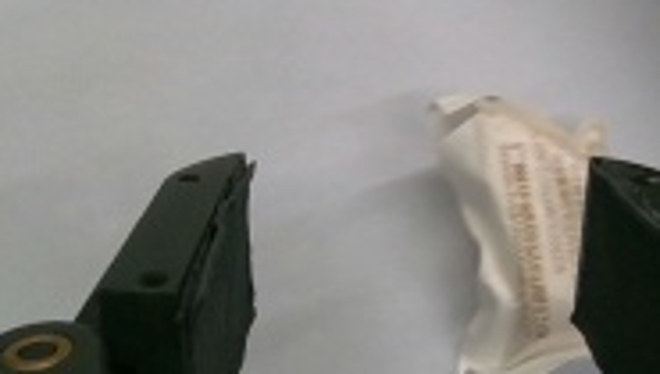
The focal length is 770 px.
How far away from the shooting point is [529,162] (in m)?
0.136

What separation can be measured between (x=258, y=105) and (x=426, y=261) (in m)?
0.046

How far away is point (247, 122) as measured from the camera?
6.15 inches

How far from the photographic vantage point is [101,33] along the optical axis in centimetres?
16.0

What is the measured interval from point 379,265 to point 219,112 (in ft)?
0.146

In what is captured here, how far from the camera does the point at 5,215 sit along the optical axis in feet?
0.468

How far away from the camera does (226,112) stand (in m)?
0.156

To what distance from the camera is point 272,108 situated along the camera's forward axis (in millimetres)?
158

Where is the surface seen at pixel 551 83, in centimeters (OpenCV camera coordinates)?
(4.9, -2.3, 16.9)

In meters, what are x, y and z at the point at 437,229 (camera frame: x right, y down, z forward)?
(0.021, 0.008, 0.152)

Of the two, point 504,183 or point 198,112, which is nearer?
point 504,183

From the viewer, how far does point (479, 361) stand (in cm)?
13.8

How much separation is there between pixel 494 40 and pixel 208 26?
0.063m

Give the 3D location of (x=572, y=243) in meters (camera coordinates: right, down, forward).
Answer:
(0.043, 0.010, 0.134)

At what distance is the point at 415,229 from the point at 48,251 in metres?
0.069

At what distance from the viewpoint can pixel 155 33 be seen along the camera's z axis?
16.1 cm

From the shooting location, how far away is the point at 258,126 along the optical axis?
156 mm

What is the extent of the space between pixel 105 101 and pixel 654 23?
0.412 feet
